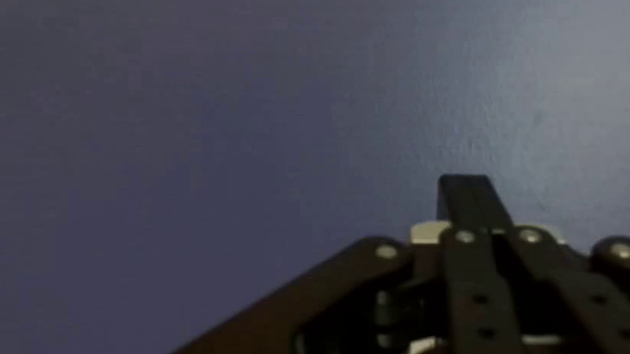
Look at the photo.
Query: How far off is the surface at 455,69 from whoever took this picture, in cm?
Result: Maybe 24.7 cm.
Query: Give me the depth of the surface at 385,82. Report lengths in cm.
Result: The surface at 385,82 sits about 25.0 cm away.
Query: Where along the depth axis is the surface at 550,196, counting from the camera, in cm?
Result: I'd estimate 22.4 cm.
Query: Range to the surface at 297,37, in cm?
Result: Looks like 26.7 cm.
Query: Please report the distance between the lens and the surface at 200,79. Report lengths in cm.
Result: Its depth is about 26.6 cm.
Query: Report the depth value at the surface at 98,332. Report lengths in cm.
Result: Approximately 23.9 cm.
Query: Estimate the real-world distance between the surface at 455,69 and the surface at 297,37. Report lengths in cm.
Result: 7.6 cm
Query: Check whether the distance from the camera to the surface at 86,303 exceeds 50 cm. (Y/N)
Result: N
